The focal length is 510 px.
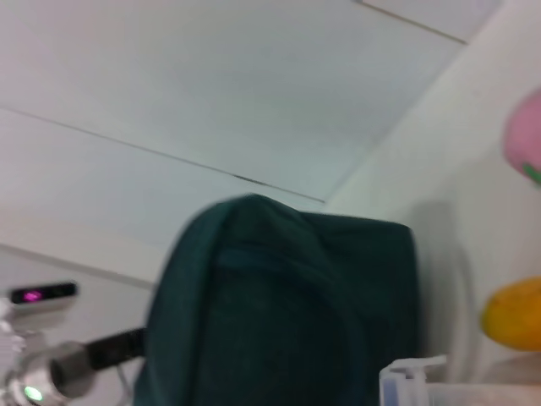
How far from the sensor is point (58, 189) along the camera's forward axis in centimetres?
95.5

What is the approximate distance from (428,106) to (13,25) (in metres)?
0.47

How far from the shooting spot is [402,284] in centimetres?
39.0

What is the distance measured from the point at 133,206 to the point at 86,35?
0.43 metres

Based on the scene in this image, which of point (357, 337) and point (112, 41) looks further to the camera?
point (112, 41)

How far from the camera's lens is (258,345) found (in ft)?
1.05

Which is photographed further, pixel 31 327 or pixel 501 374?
pixel 31 327

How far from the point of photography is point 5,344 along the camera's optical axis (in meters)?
1.41

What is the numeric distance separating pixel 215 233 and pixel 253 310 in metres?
0.06

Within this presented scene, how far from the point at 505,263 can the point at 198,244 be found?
0.21m

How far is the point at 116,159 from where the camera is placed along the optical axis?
816 millimetres

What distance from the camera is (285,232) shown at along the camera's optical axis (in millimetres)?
361

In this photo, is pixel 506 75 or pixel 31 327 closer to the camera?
pixel 506 75

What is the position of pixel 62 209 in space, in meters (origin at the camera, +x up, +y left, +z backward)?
(-0.009, 0.432, -1.040)

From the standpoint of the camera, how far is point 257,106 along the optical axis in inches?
25.28

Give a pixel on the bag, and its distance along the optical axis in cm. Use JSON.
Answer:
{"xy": [280, 304], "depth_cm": 33.2}

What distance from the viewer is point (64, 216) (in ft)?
3.54

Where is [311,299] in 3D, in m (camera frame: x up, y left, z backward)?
(-0.062, -0.023, -0.336)
